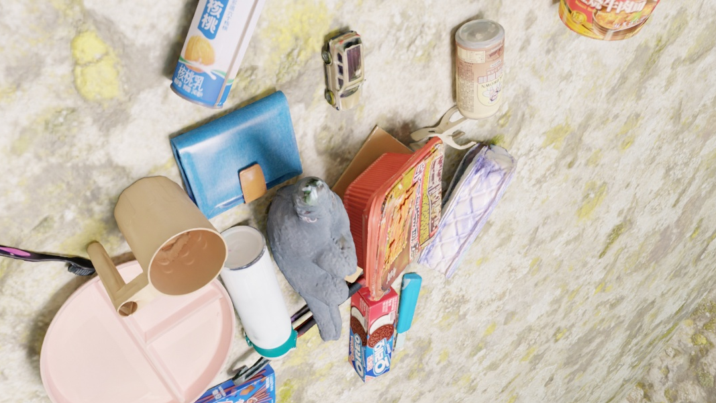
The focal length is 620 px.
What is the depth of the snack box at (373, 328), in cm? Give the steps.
Edge pixels: (367, 288), (363, 381)
Actual size across the line of sight ≈ 15.5 cm
Apparent size = √((367 - 363)² + (381 - 288)²) = 93 px
Distance from the camera = focal length · actual size / apparent size = 620 · 15.5 / 93 = 103.3 cm
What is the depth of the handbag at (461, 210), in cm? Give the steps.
Edge pixels: (498, 145), (434, 270)
Actual size across the line of sight ≈ 20.7 cm
Apparent size = √((498 - 434)² + (270 - 145)²) = 140 px
Distance from the camera = focal length · actual size / apparent size = 620 · 20.7 / 140 = 91.7 cm
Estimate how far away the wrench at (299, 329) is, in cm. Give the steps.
Edge pixels: (232, 379), (360, 275)
Actual size across the line of sight ≈ 24.7 cm
Apparent size = √((360 - 232)² + (379 - 275)²) = 165 px
Distance from the camera = focal length · actual size / apparent size = 620 · 24.7 / 165 = 92.8 cm
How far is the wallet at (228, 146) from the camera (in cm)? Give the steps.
Edge pixels: (182, 182), (294, 133)
Actual size across the line of sight ≈ 13.2 cm
Apparent size = √((294 - 182)² + (182 - 133)²) = 122 px
Distance from the camera = focal length · actual size / apparent size = 620 · 13.2 / 122 = 67.1 cm
